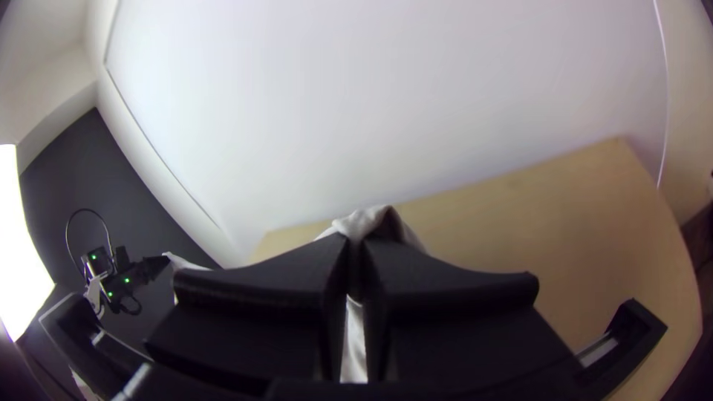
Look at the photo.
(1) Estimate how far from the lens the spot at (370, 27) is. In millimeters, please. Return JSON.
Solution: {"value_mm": 442}
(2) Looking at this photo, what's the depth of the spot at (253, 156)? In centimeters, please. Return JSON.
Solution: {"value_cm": 75.5}
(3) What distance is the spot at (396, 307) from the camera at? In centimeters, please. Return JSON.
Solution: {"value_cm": 3.7}
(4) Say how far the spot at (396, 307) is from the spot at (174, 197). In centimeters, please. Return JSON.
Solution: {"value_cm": 157.4}
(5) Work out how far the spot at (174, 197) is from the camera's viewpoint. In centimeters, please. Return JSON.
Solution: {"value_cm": 120.0}
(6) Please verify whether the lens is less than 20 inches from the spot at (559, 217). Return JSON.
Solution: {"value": true}
